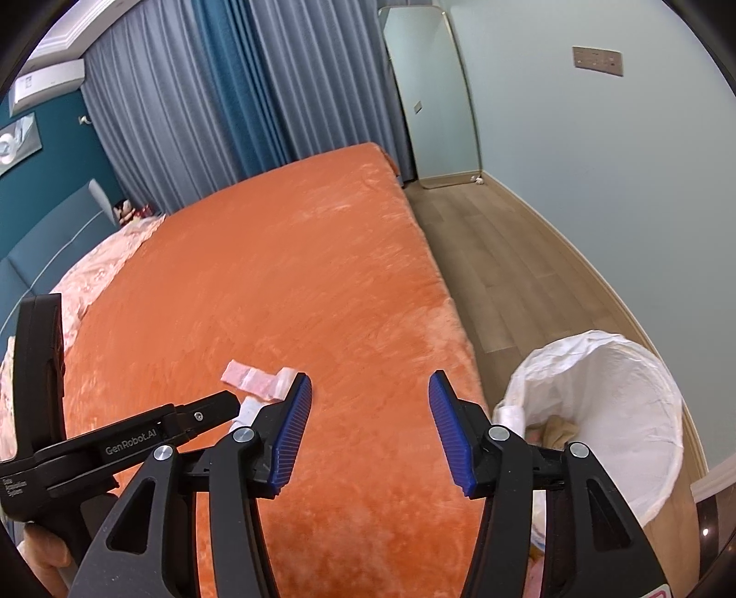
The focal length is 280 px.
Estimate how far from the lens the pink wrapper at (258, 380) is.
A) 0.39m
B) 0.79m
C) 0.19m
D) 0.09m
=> A
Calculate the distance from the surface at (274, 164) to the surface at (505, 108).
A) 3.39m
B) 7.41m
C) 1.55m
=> C
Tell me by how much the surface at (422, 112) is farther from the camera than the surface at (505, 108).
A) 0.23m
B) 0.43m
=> B
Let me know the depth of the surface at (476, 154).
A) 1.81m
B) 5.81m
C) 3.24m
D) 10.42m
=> A
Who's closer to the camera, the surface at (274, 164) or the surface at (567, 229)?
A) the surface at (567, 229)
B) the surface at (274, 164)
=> A
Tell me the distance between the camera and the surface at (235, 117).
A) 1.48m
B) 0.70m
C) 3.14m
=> A
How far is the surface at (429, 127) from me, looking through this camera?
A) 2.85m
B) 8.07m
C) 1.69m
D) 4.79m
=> C
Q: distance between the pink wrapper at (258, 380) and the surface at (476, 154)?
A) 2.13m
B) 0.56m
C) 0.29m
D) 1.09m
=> A
